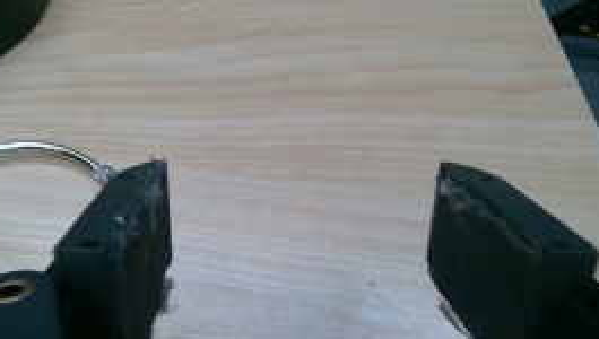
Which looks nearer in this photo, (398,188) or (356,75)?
(398,188)

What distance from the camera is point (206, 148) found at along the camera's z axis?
177 mm

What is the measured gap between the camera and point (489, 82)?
0.204m

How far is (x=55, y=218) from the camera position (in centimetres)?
15.5

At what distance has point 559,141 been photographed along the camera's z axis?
0.182 m

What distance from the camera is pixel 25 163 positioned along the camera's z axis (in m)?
0.171

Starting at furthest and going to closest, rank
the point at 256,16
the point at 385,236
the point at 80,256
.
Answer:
the point at 256,16
the point at 385,236
the point at 80,256

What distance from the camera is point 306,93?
0.198 metres

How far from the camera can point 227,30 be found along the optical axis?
22.6 centimetres

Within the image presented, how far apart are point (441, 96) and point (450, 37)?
0.041m

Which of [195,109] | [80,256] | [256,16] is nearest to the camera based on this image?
[80,256]

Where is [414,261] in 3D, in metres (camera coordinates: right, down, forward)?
(0.034, 0.027, 0.148)

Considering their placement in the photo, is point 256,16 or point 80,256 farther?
point 256,16

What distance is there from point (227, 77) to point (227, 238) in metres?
0.079

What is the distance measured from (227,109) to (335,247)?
7.4cm

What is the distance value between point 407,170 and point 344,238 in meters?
0.036

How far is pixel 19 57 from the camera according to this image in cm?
21.1

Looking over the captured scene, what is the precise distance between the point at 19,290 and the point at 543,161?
166 mm

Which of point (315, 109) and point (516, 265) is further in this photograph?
point (315, 109)

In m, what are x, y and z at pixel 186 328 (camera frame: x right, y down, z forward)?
(-0.031, 0.044, 0.132)

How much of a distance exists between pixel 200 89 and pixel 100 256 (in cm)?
14.1

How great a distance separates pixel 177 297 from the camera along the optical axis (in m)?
0.138

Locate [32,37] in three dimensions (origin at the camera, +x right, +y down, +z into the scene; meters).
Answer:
(-0.125, -0.062, 0.221)
